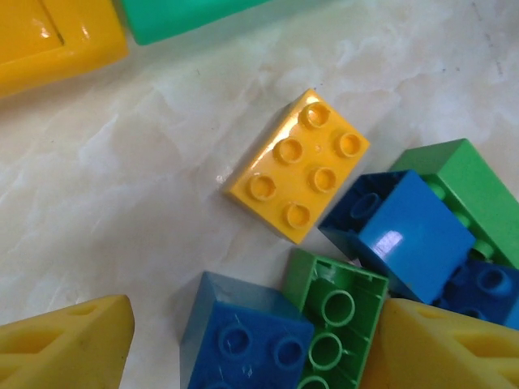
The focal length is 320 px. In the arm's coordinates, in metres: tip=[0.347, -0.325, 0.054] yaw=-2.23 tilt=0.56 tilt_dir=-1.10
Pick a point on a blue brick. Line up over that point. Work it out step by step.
Blue brick: pixel (244, 341)
Spot straight below the gripper: (256, 313)
Offset right in the picture ≈ -0.004 m
Offset up in the picture ≈ -0.007 m
Picture right, in the arm's axes = (cos(yaw), sin(yaw)) = (cos(-2.23), sin(-2.23)) = (-0.612, -0.790)
Picture up, in the arm's axes = (-sin(yaw), cos(yaw)) = (0.790, -0.612)
Move = offset right · picture right + offset up · picture up = -0.004 · (-0.612, -0.790) + (-0.007) · (0.790, -0.612) = (-0.003, 0.007) m
Goal = tip + move = (0.347, -0.325) + (-0.003, 0.007) = (0.344, -0.318) m
Length of the move = √((-0.003)² + 0.007²) = 0.008 m
Lined up already (within 0.02 m)? 0.008 < 0.02, so yes
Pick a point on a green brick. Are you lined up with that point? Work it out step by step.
Green brick: pixel (336, 311)
Spot straight below the gripper: (256, 313)
Offset right in the picture ≈ 0.036 m
Offset up in the picture ≈ -0.007 m
Picture right, in the arm's axes = (cos(yaw), sin(yaw)) = (cos(-2.23), sin(-2.23)) = (-0.612, -0.790)
Picture up, in the arm's axes = (-sin(yaw), cos(yaw)) = (0.790, -0.612)
Move = offset right · picture right + offset up · picture up = 0.036 · (-0.612, -0.790) + (-0.007) · (0.790, -0.612) = (-0.028, -0.024) m
Goal = tip + move = (0.347, -0.325) + (-0.028, -0.024) = (0.319, -0.349) m
Length of the move = √((-0.028)² + (-0.024)²) = 0.037 m
Lined up (within 0.02 m)? 0.037 ≥ 0.02, so no
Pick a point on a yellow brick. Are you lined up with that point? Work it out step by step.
Yellow brick: pixel (299, 166)
Spot straight below the gripper: (256, 313)
Offset right in the picture ≈ 0.019 m
Offset up in the picture ≈ 0.046 m
Picture right, in the arm's axes = (cos(yaw), sin(yaw)) = (cos(-2.23), sin(-2.23)) = (-0.612, -0.790)
Picture up, in the arm's axes = (-sin(yaw), cos(yaw)) = (0.790, -0.612)
Move = offset right · picture right + offset up · picture up = 0.019 · (-0.612, -0.790) + 0.046 · (0.790, -0.612) = (0.025, -0.043) m
Goal = tip + move = (0.347, -0.325) + (0.025, -0.043) = (0.372, -0.368) m
Length of the move = √(0.025² + (-0.043)²) = 0.050 m
Lined up (within 0.02 m)? 0.050 ≥ 0.02, so no
